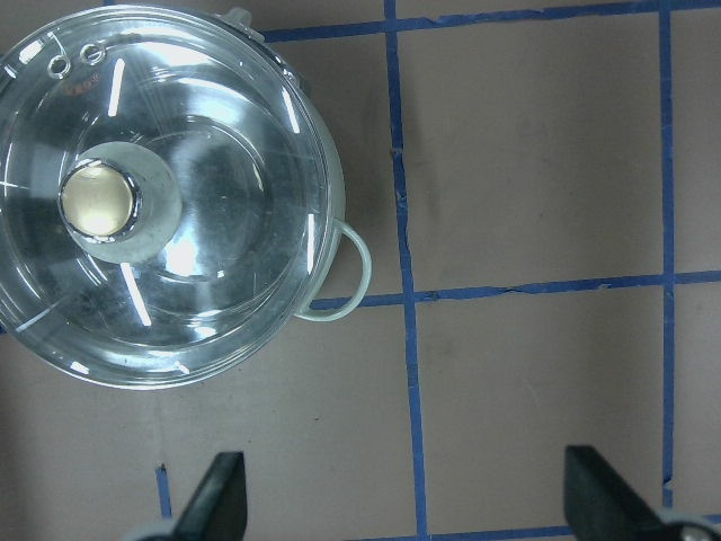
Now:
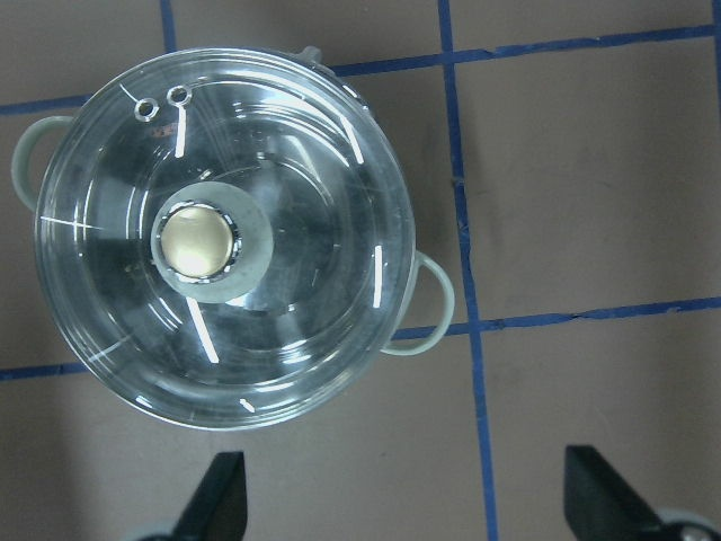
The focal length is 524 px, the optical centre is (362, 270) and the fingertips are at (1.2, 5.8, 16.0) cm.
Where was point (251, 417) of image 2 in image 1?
[177, 376]
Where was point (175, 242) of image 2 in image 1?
[75, 201]
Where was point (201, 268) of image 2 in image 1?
[103, 228]
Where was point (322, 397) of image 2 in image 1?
[237, 358]
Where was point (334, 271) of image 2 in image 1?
[258, 237]
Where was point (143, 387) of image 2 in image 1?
[73, 352]
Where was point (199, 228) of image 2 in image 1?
[101, 187]
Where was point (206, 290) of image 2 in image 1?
[114, 250]
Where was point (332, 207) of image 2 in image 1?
[259, 174]
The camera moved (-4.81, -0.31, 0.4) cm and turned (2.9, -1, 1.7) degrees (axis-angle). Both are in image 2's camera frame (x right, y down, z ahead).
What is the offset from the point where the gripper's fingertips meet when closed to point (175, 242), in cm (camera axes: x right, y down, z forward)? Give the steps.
In image 1: (75, 201)
Lens distortion: small
Without the rotation = (75, 201) rotated by (-2.9, 1, -1.7) degrees = (87, 237)
Disparity in x = 87 - 175 = -88 px
Pixels from centre = 87 - 362 = -275 px
Depth = (focal length * move right - pixels from centre * move ahead) / disparity = (524 * (-4.81) - (-275) * 0.4) / (-88) = (-2520.44 - (-110)) / (-88) = -2410.44 / (-88) = 27.4 cm
Right of the camera = (x - centre x) * depth / focal length = (175 - 362) * 27.4 / 524 = -9.8 cm
Down from the camera = (y - centre y) * depth / focal length = (242 - 270) * 27.4 / 524 = -1.5 cm
Offset = (right, down, depth) - fingertips = (-9.8, -1.5, 27.4) - (1.2, 5.8, 16.0) = (-11.0, -7.3, 11.4) cm
Between the fingers? no
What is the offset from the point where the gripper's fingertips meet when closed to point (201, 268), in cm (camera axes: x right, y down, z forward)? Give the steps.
In image 1: (103, 228)
Lens distortion: small
Without the rotation = (103, 228) rotated by (-2.9, 1, -1.7) degrees = (114, 262)
Disparity in x = 114 - 201 = -87 px
Pixels from centre = 114 - 362 = -248 px
Depth = (focal length * move right - pixels from centre * move ahead) / disparity = (524 * (-4.81) - (-248) * 0.4) / (-87) = (-2520.44 - (-99.2)) / (-87) = -2421.24 / (-87) = 27.8 cm
Right of the camera = (x - centre x) * depth / focal length = (201 - 362) * 27.8 / 524 = -8.5 cm
Down from the camera = (y - centre y) * depth / focal length = (268 - 270) * 27.8 / 524 = -0.1 cm
Offset = (right, down, depth) - fingertips = (-8.5, -0.1, 27.8) - (1.2, 5.8, 16.0) = (-9.7, -5.9, 11.8) cm
Between the fingers? no
